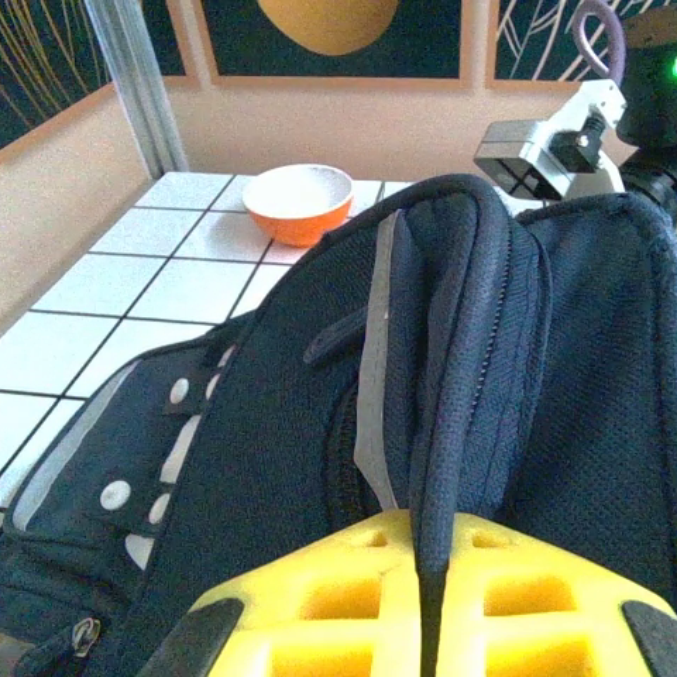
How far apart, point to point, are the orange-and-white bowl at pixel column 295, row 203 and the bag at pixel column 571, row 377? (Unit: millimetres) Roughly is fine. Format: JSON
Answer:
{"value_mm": 554}
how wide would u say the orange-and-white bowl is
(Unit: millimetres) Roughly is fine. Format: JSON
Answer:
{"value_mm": 111}
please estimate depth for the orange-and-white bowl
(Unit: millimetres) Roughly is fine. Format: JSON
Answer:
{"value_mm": 622}
